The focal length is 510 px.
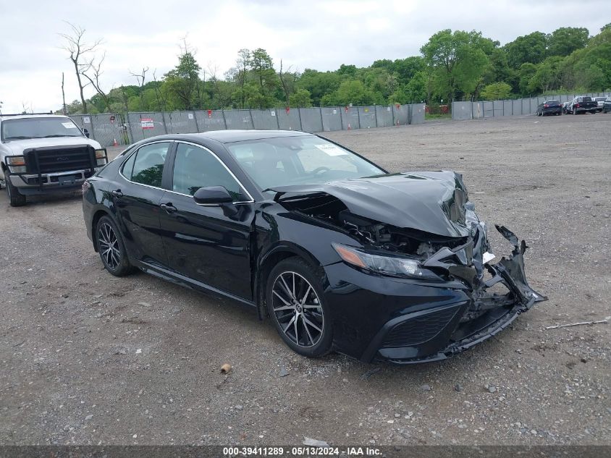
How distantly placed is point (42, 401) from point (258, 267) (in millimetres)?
1727

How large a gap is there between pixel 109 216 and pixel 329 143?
2.57 meters

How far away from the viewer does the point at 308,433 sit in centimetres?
295

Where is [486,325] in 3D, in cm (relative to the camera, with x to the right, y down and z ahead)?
(127, 67, 355)

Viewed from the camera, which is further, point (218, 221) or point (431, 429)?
point (218, 221)

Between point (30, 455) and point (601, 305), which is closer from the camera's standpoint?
point (30, 455)

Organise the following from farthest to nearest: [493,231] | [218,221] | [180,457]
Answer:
1. [493,231]
2. [218,221]
3. [180,457]

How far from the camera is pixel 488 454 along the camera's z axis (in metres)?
2.68

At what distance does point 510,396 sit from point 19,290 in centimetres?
511

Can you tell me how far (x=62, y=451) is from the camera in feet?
9.58

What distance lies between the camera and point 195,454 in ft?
9.28

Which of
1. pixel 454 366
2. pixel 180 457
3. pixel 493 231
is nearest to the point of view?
pixel 180 457

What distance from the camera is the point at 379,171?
497 centimetres

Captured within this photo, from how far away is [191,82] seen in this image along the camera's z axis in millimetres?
52320

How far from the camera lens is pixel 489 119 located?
53.5 metres

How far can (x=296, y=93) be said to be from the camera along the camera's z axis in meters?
70.8

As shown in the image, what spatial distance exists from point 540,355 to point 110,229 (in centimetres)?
452

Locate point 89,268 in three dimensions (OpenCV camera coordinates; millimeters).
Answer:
(-2703, 489, 6350)

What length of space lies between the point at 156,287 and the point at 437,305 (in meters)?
3.42

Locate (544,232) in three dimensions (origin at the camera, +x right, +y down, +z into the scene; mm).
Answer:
(3114, 47, 6603)

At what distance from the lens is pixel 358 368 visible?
3578 millimetres

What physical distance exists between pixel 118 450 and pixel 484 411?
7.06ft

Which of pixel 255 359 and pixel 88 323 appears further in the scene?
pixel 88 323
